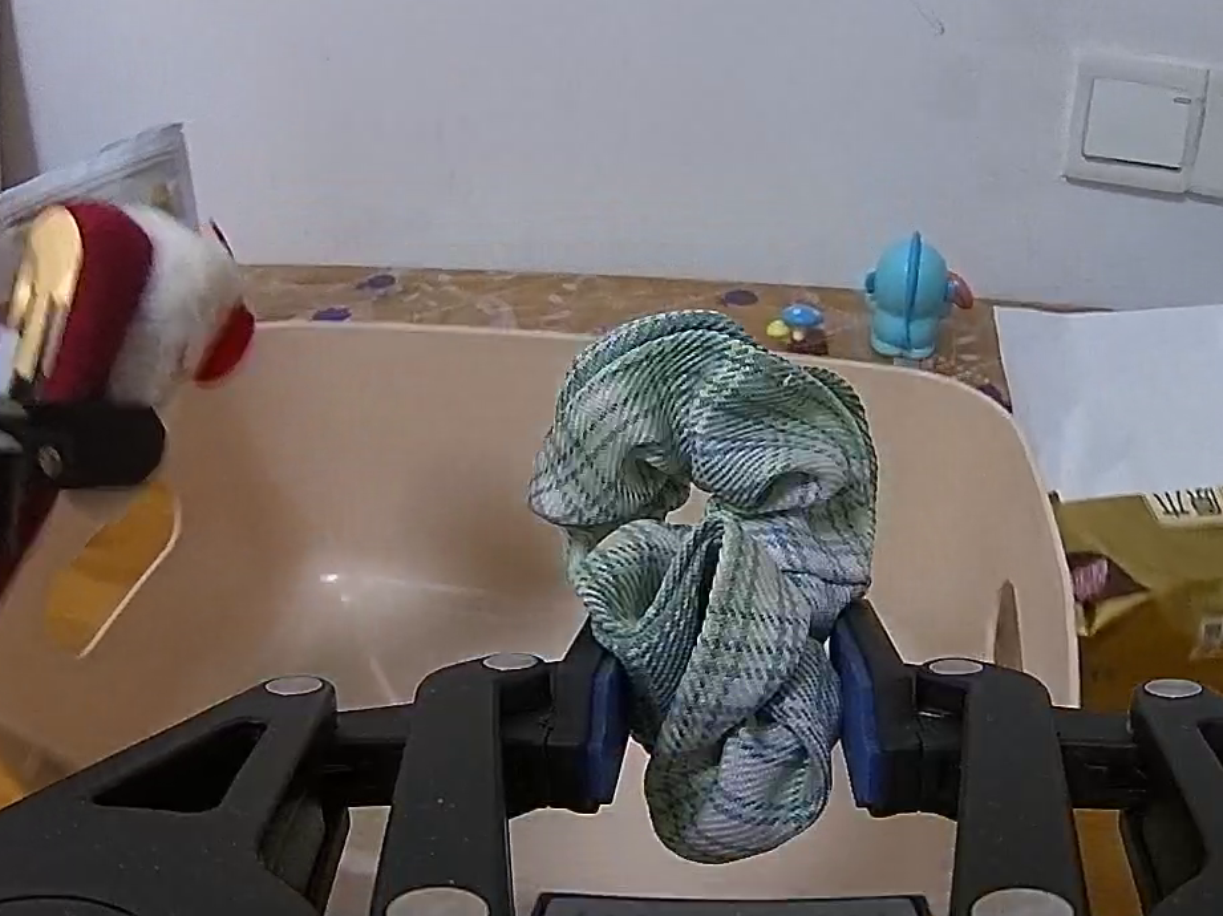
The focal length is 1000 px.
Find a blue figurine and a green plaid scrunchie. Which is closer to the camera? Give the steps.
Blue figurine: at (912, 280), depth ≈ 54.3 cm
Green plaid scrunchie: at (720, 473), depth ≈ 13.0 cm
Compare the depths: 13.0 < 54.3
Answer: green plaid scrunchie
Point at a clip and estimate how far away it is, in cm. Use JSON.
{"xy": [82, 313], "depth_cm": 17.5}
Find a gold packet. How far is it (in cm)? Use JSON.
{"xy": [1198, 579], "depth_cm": 31.3}
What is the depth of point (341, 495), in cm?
37.8
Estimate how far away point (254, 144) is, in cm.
63.8
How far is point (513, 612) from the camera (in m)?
0.378
